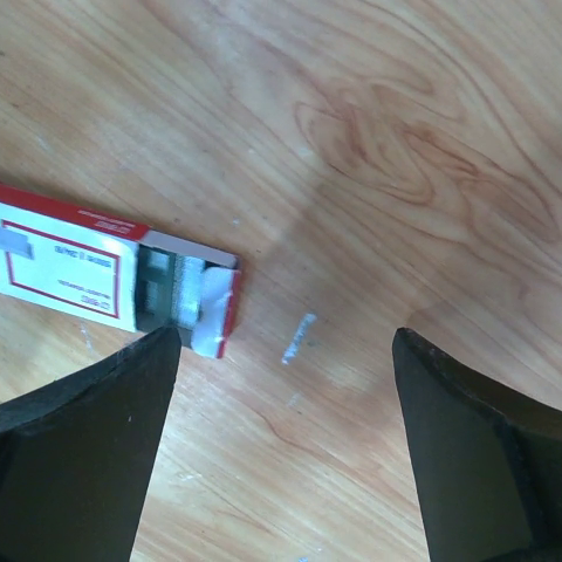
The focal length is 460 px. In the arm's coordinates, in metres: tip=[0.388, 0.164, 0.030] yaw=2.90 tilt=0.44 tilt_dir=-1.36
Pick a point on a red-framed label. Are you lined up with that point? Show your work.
Red-framed label: pixel (82, 289)
Spot straight below the gripper: (293, 316)
Error right in the image ≈ -0.072 m
Error up in the image ≈ 0.010 m
Image right, in the arm's axes = (cos(yaw), sin(yaw)) = (cos(2.90), sin(2.90)) = (-0.971, 0.239)
Image up, in the arm's axes = (-sin(yaw), cos(yaw)) = (-0.239, -0.971)
Move = error right * image right + error up * image up = -0.072 * (-0.971, 0.239) + 0.010 * (-0.239, -0.971) = (0.068, -0.027) m
Target = tip + move = (0.388, 0.164) + (0.068, -0.027) = (0.456, 0.137) m
Distance to move = sqrt(0.068^2 + (-0.027)^2) = 0.073 m
Lined up (within 0.02 m)? 0.073 >= 0.02, so no
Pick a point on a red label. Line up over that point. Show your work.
Red label: pixel (105, 223)
Spot straight below the gripper: (293, 316)
Error right in the image ≈ -0.061 m
Error up in the image ≈ 0.033 m
Image right, in the arm's axes = (cos(yaw), sin(yaw)) = (cos(2.90), sin(2.90)) = (-0.971, 0.239)
Image up, in the arm's axes = (-sin(yaw), cos(yaw)) = (-0.239, -0.971)
Move = error right * image right + error up * image up = -0.061 * (-0.971, 0.239) + 0.033 * (-0.239, -0.971) = (0.051, -0.047) m
Target = tip + move = (0.388, 0.164) + (0.051, -0.047) = (0.439, 0.117) m
Distance to move = sqrt(0.051^2 + (-0.047)^2) = 0.069 m
Lined up before the move (within 0.02 m)? 0.069 >= 0.02, so no
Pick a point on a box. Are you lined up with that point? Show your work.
Box: pixel (82, 262)
Spot straight below the gripper: (293, 316)
Error right in the image ≈ -0.069 m
Error up in the image ≈ 0.021 m
Image right, in the arm's axes = (cos(yaw), sin(yaw)) = (cos(2.90), sin(2.90)) = (-0.971, 0.239)
Image up, in the arm's axes = (-sin(yaw), cos(yaw)) = (-0.239, -0.971)
Move = error right * image right + error up * image up = -0.069 * (-0.971, 0.239) + 0.021 * (-0.239, -0.971) = (0.062, -0.037) m
Target = tip + move = (0.388, 0.164) + (0.062, -0.037) = (0.450, 0.127) m
Distance to move = sqrt(0.062^2 + (-0.037)^2) = 0.072 m
Lined up (within 0.02 m)? 0.072 >= 0.02, so no
